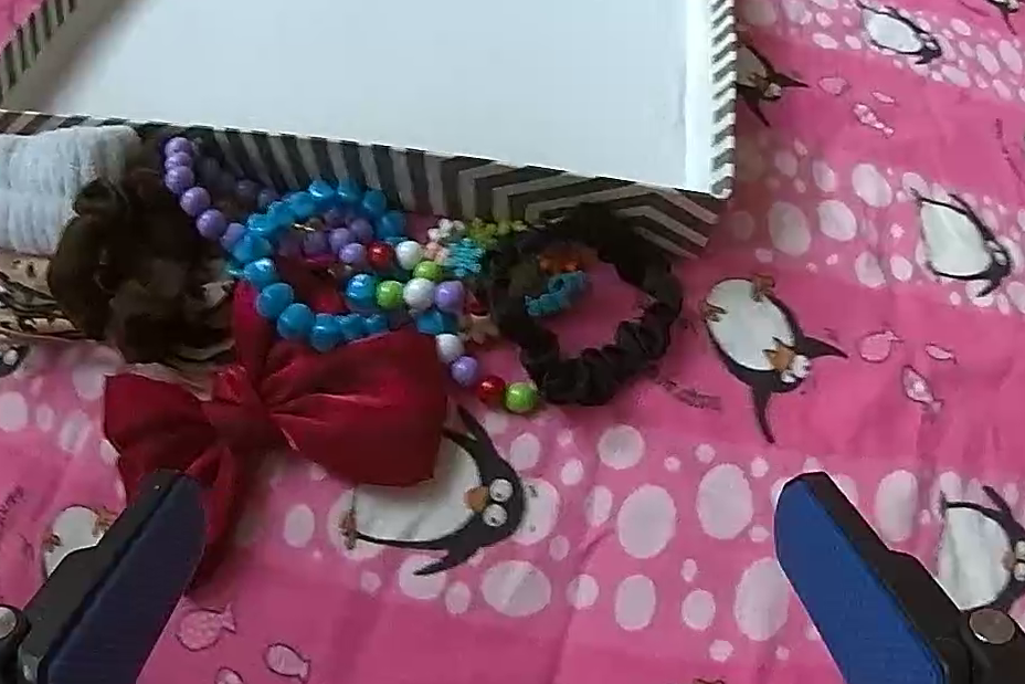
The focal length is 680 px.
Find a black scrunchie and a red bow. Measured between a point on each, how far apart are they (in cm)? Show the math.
Black scrunchie: at (584, 380), depth ≈ 19.7 cm
Red bow: at (363, 410), depth ≈ 19.3 cm
Difference in the image plane ≈ 6.5 cm
Depth difference = 19.7 - 19.3 = 0.4 cm
Distance = √(difference in the image plane² + depth difference²) = √(6.5² + 0.4²) = 6.5 cm
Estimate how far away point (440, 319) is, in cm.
20.7
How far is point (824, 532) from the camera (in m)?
0.09
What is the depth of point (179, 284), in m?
0.20
